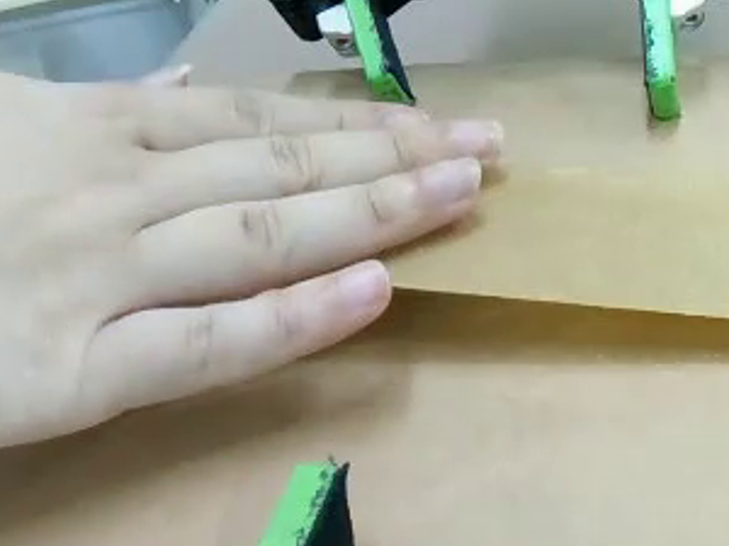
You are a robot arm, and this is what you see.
[request] How much distance separates the camera from the spot at pixel 586,289 in inches? Roughly is fine. Just the number.
[reply] 7
[request] Which object has the greater depth, the spot at pixel 523,69 or the spot at pixel 504,360?
[reply] spot at pixel 523,69
[request] Where along the depth axis is the spot at pixel 232,513, counting from the camera in inches? Roughly is fine. Just the number.
[reply] 7
[request] How far does the spot at pixel 698,35 lie from the point of view of this shot in inches? Roughly is fine. Just the number.
[reply] 19
[request] Estimate the camera's range to the spot at pixel 496,433. Answer in inches. Roughly is fine. Just the number.
[reply] 7
